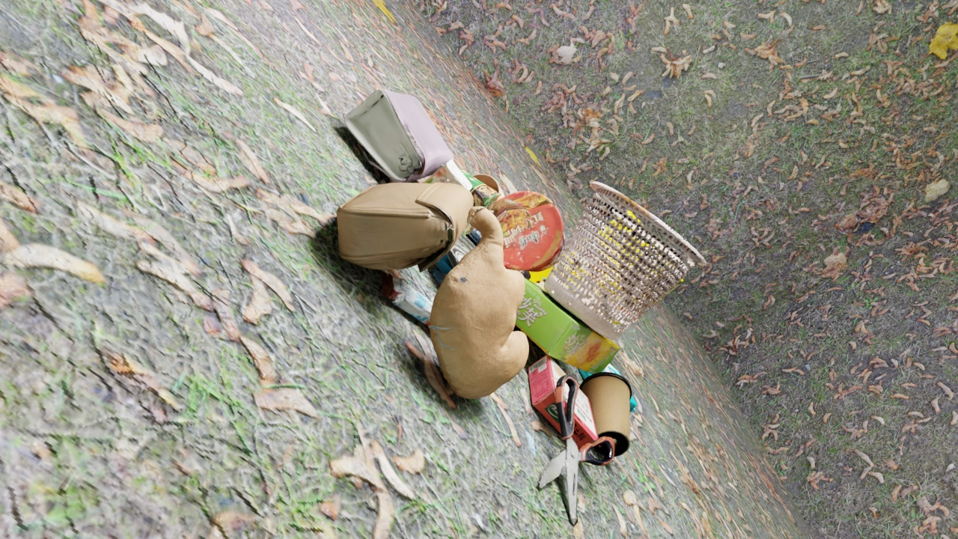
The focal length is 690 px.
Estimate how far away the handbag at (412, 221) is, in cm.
84.1
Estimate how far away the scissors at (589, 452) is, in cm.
93.7
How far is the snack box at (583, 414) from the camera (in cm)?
104.6
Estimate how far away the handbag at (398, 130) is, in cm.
113.4
